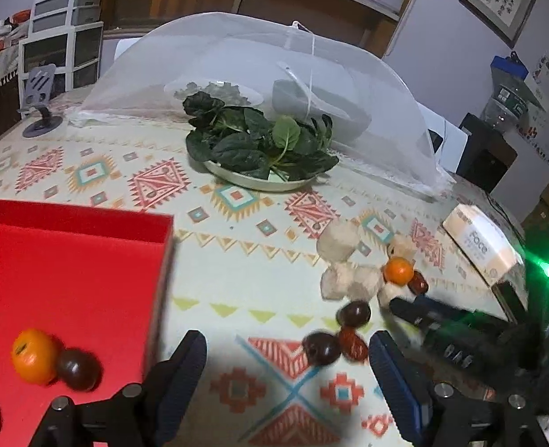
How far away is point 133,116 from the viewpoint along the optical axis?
1.285 ft

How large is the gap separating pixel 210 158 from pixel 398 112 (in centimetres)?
35.4

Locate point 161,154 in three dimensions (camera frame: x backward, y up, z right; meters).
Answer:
(-0.334, 0.095, -0.149)

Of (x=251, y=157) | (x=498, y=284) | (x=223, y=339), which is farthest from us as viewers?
(x=498, y=284)

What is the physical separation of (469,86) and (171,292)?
1835 mm

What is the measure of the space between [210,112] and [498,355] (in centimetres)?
37.8

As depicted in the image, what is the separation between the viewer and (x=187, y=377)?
3.41 inches

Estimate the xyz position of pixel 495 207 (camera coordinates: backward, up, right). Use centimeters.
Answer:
(-67.9, 8.3, 71.3)

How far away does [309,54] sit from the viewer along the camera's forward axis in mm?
450

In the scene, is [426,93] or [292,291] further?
[426,93]

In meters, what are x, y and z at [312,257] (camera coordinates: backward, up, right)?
(-0.269, -0.033, 0.037)

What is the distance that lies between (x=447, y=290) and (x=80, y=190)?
0.459 m

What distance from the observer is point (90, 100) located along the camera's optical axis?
359 millimetres

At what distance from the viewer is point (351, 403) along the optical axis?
0.166 metres

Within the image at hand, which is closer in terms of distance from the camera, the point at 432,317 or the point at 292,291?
the point at 432,317

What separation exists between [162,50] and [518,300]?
75.3 cm

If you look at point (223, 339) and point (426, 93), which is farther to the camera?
point (426, 93)

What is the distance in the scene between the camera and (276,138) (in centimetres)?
32.2

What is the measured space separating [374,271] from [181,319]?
17.2 centimetres

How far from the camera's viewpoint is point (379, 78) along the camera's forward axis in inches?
17.35

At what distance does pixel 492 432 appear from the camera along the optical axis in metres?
0.040

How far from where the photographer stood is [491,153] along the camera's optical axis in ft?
3.930

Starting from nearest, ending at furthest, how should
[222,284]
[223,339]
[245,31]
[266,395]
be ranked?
1. [266,395]
2. [223,339]
3. [222,284]
4. [245,31]
